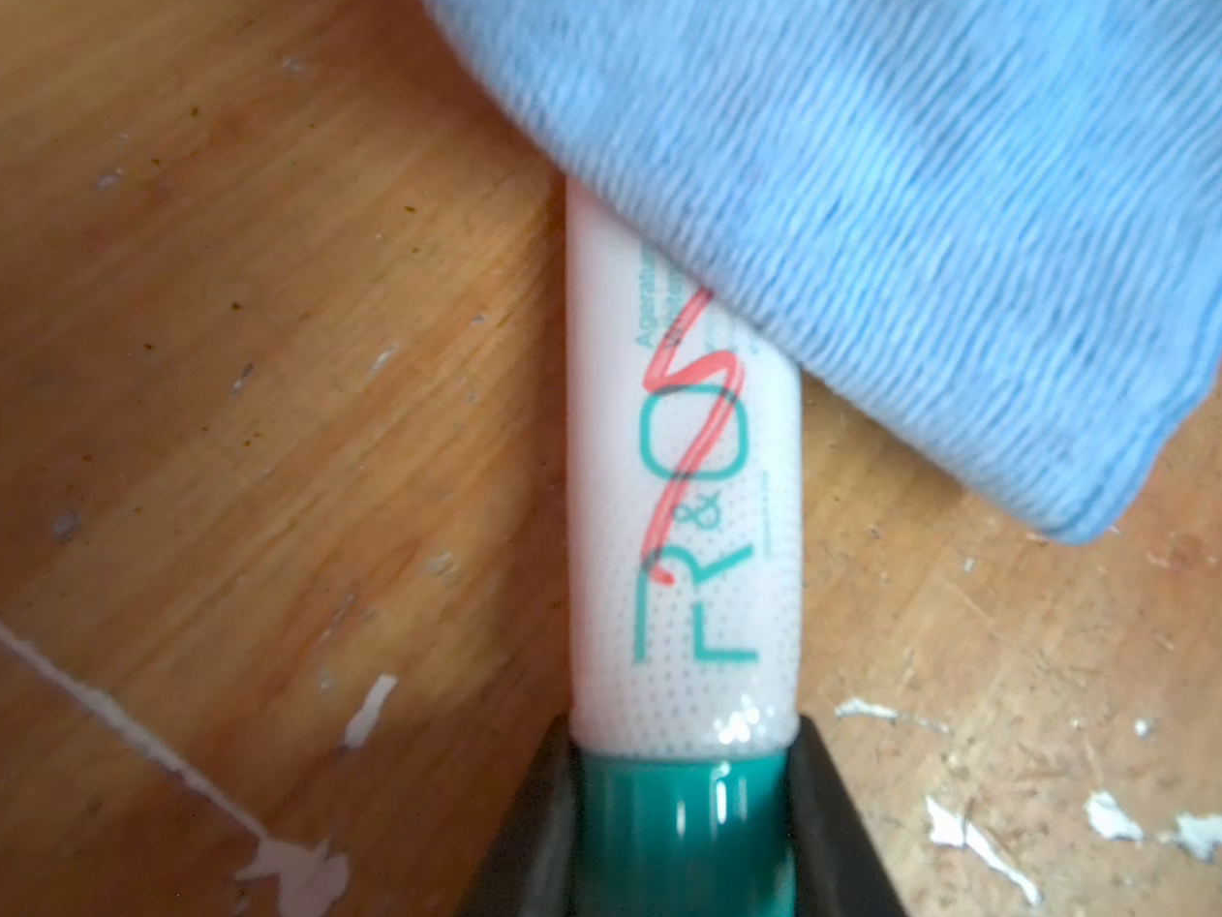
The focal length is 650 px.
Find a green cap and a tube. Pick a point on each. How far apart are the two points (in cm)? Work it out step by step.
Green cap: at (686, 853), depth ≈ 7.3 cm
Tube: at (680, 385), depth ≈ 8.9 cm
Gap across the image ≈ 4.9 cm
Depth gap = 8.9 − 7.3 = 1.6 cm
Straight-line distance = √(gap across the image² + depth gap²) = √(4.9² + 1.6²) = 5.2 cm
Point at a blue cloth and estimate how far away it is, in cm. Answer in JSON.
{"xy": [970, 78], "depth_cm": 8.3}
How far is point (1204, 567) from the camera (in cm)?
12.2
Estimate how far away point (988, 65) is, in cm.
8.3
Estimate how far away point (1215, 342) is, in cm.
8.7
